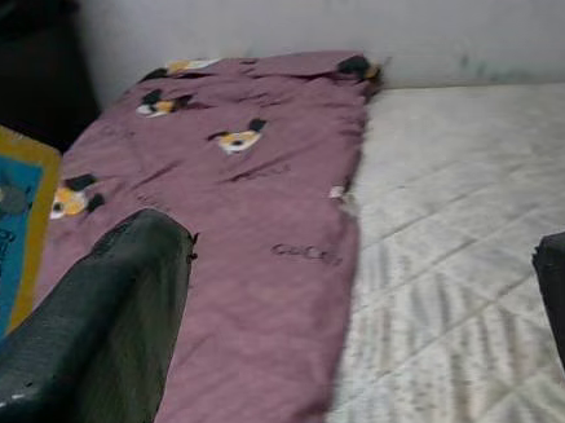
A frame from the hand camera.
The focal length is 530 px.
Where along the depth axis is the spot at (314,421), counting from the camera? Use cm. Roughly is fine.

48cm

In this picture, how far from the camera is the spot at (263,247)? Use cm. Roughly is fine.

72cm

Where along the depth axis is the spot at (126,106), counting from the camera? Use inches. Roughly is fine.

49in

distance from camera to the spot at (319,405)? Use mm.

496mm

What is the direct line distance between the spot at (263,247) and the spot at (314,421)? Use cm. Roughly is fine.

28cm

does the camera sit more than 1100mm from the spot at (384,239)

nope

